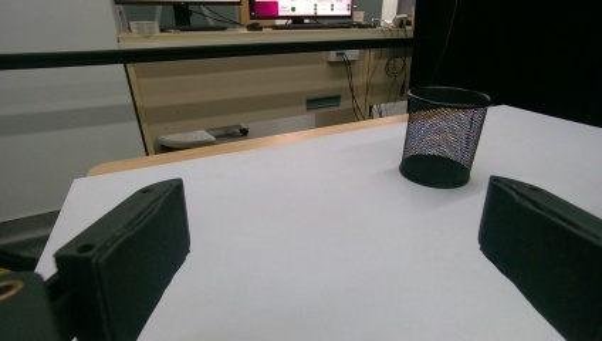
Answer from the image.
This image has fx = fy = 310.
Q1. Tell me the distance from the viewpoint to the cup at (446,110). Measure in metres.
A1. Approx. 0.311 m.

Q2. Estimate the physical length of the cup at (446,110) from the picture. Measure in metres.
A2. Approx. 0.126 m.

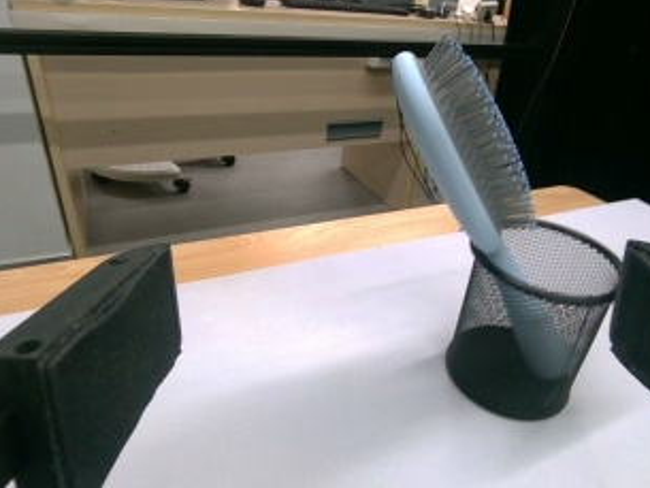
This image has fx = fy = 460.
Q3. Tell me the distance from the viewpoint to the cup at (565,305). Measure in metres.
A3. Approx. 0.238 m.

